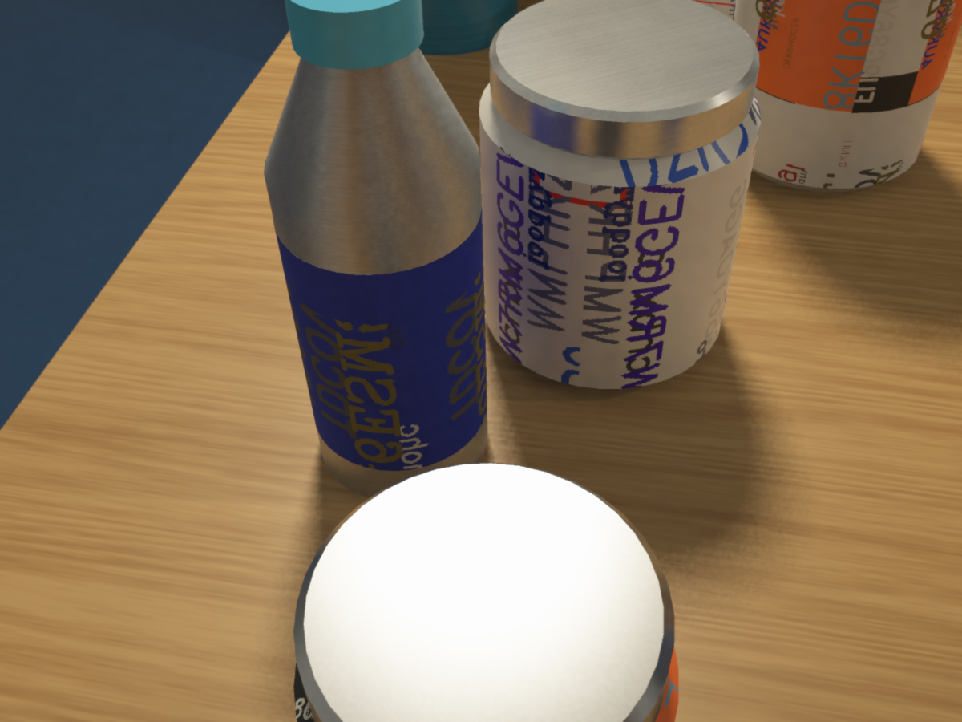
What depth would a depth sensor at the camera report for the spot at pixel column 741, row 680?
261 millimeters
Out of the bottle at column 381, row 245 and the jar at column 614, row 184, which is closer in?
the bottle
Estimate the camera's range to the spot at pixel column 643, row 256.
290 millimeters
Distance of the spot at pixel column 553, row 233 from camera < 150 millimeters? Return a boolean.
false
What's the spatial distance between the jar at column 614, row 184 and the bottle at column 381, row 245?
73 millimeters
